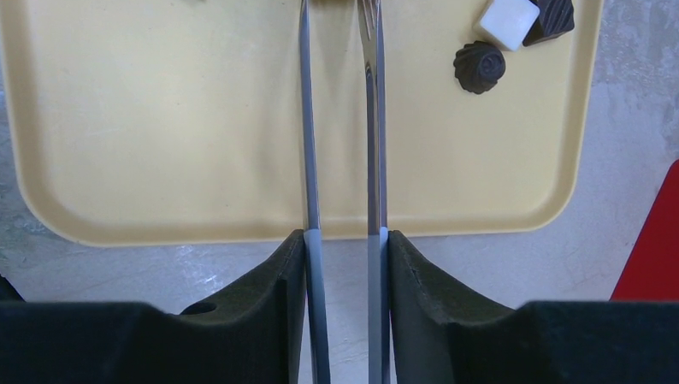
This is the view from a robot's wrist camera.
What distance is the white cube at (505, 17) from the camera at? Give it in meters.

0.199 m

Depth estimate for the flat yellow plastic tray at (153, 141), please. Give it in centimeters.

19.1 cm

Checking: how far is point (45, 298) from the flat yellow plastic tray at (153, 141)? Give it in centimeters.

10.2 cm

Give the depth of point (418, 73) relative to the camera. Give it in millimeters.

212 mm

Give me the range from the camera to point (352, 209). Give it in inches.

8.6 in

